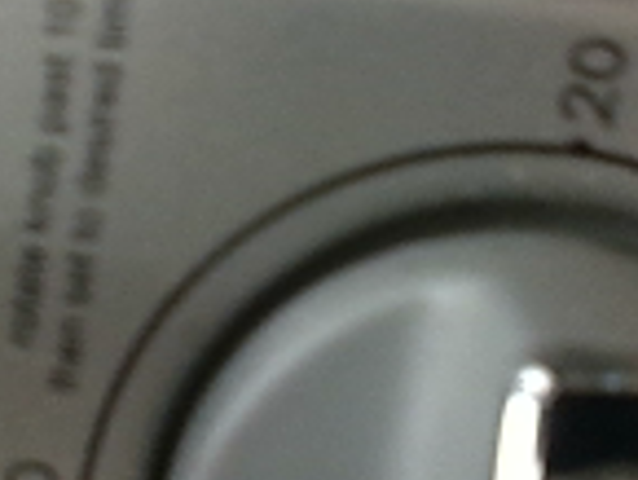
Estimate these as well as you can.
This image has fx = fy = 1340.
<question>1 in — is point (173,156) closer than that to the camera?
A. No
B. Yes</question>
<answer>A</answer>
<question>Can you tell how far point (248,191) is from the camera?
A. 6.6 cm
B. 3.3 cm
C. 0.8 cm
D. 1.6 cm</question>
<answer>A</answer>
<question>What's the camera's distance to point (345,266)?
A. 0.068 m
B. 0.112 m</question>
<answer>A</answer>
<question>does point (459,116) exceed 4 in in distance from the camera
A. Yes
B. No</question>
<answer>B</answer>
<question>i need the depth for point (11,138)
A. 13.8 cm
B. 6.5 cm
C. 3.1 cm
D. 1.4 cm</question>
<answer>B</answer>
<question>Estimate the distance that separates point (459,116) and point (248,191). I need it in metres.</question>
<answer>0.011 m</answer>
